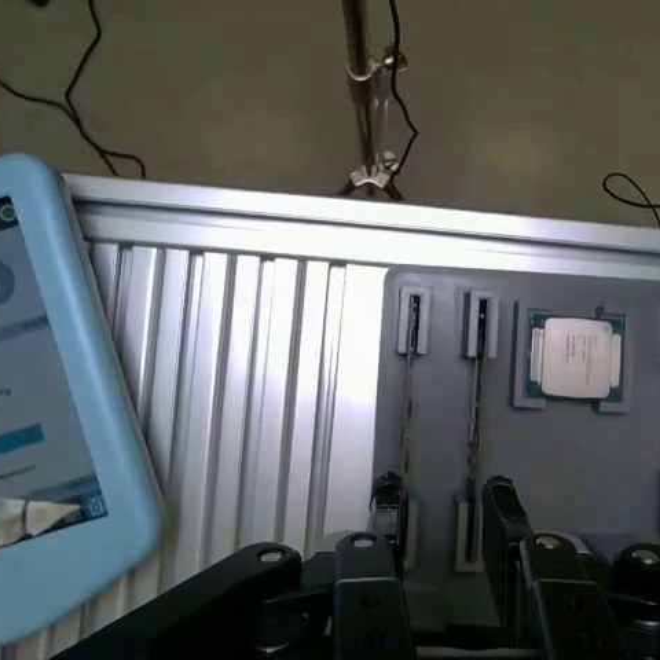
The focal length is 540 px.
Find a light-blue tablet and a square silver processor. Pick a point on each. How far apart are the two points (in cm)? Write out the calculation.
Light-blue tablet: at (26, 399), depth ≈ 26.2 cm
Square silver processor: at (572, 356), depth ≈ 28.8 cm
Offset across the image ≈ 27.5 cm
Depth offset = 28.8 − 26.2 = 2.6 cm
Total distance = √(offset across the image² + depth offset²) = √(27.5² + 2.6²) = 27.6 cm
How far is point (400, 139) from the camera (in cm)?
113.4
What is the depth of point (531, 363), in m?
0.29
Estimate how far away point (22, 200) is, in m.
0.26
